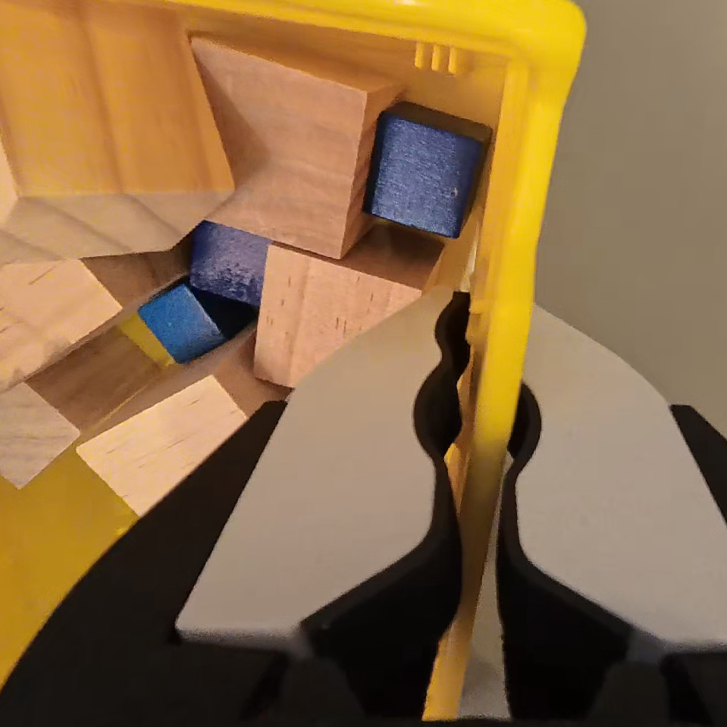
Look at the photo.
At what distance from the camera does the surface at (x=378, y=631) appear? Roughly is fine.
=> around 0.07m
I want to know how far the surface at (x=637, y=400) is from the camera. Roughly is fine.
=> around 0.09m
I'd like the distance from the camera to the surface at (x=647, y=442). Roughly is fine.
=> around 0.08m
